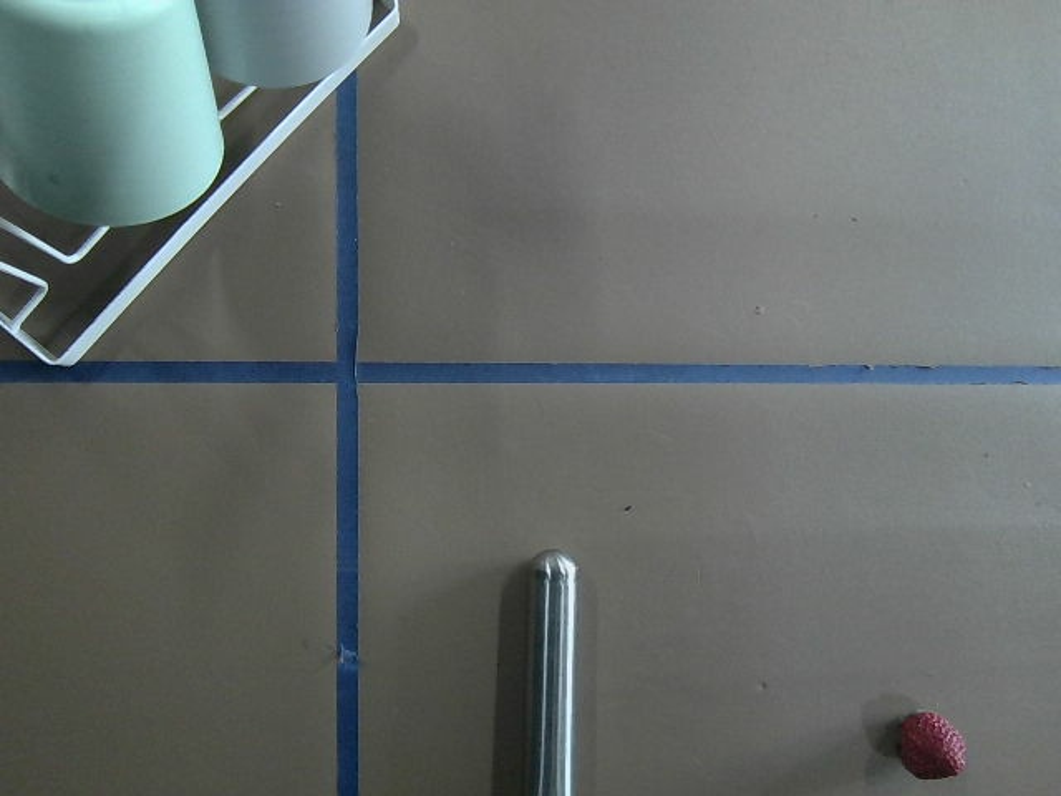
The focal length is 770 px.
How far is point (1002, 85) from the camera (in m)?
0.415
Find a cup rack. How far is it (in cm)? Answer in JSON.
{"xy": [72, 277], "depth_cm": 34.5}
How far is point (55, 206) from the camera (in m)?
0.254
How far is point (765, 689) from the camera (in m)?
0.391
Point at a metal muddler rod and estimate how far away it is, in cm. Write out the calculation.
Location: (554, 572)
Opposite edges: (529, 673), (574, 673)
Span in pixels = 574 − 529 = 45 px
Real span ≈ 2.1 cm
Distance from the camera = focal length × real span / span in pixels = 770 × 2.1 / 45 = 35.9 cm
